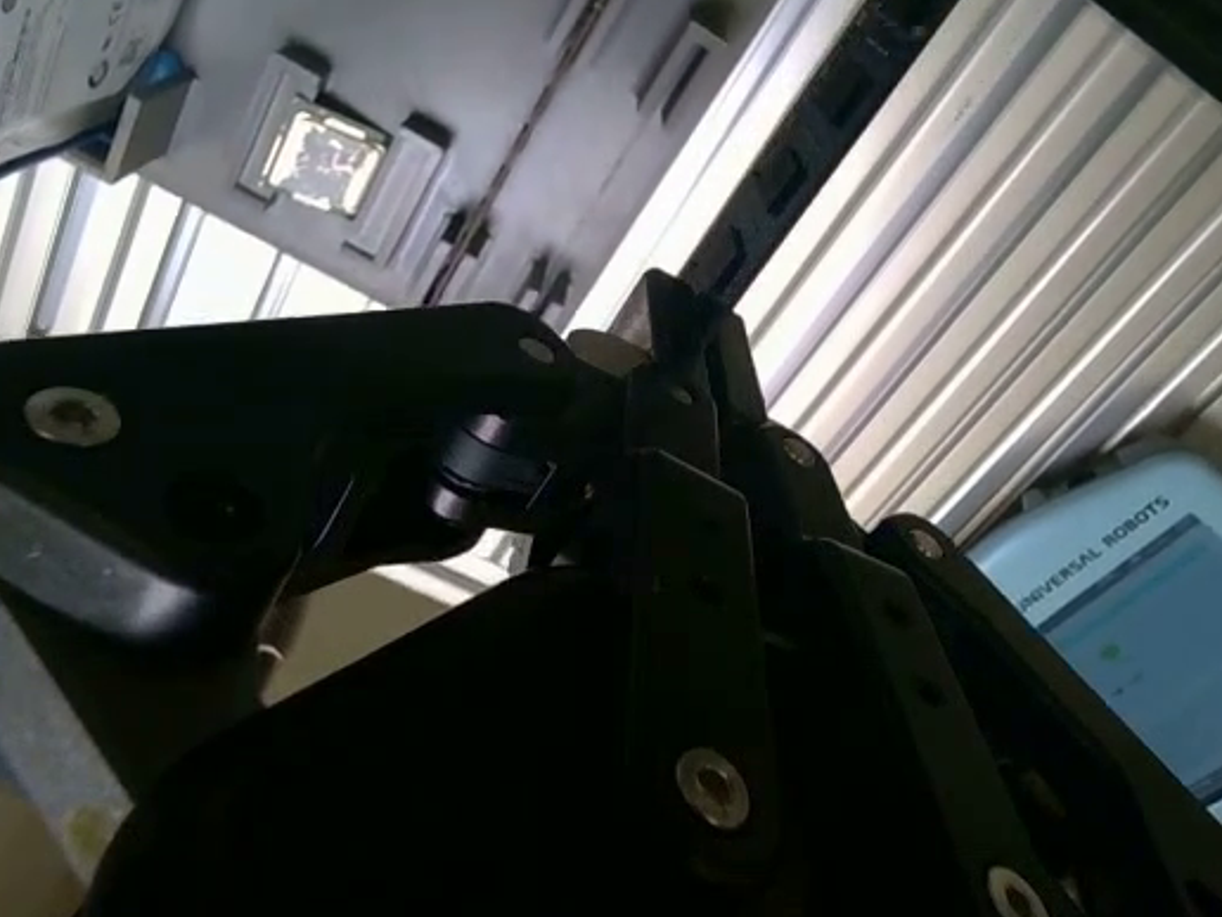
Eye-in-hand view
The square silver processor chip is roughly 34 mm across.
